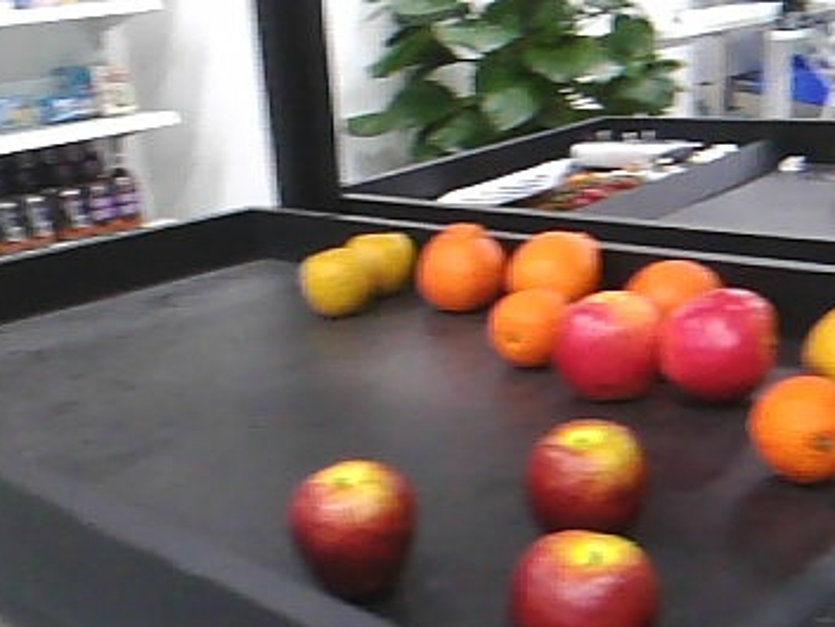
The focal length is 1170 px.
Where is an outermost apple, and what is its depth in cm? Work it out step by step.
Position in the image: (355, 505)
Endpoints: (292, 529), (412, 529)
Apparent size = 412 − 292 = 120 px
Actual size ≈ 7.2 cm
Distance = focal length × actual size / apparent size = 1170 × 7.2 / 120 = 70.2 cm
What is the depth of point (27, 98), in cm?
335.6
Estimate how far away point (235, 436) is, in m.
1.009
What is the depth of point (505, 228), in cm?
149.5
